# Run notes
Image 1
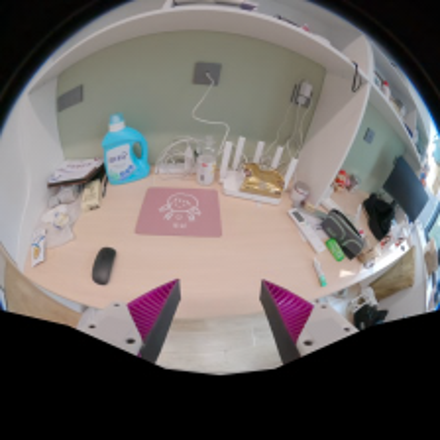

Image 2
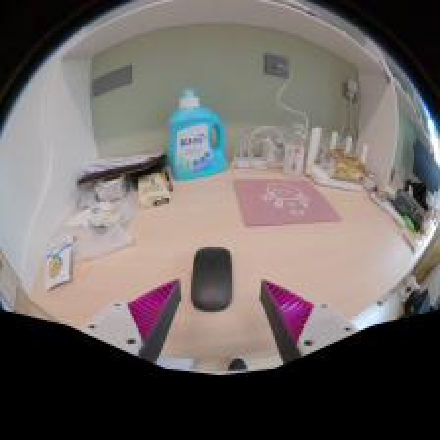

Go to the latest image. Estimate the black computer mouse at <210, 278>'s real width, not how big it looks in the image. 54 mm
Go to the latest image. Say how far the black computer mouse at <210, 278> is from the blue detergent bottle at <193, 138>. 380 mm
